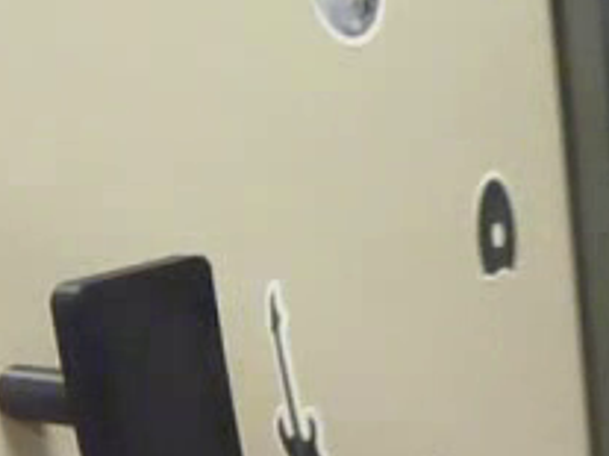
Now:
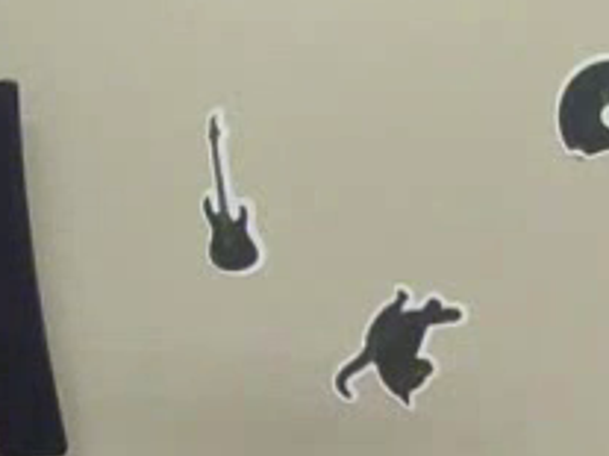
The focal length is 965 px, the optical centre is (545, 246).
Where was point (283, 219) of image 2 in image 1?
moved
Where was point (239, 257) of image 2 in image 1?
moved
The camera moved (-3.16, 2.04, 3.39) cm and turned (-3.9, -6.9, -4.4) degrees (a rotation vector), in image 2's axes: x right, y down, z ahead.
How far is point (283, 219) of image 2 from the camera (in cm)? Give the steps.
In image 1: it moved, so can't triangulate
Depth ~ 30.4 cm
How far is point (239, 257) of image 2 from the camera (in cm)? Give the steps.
In image 1: it moved, so can't triangulate
Depth ~ 30.3 cm
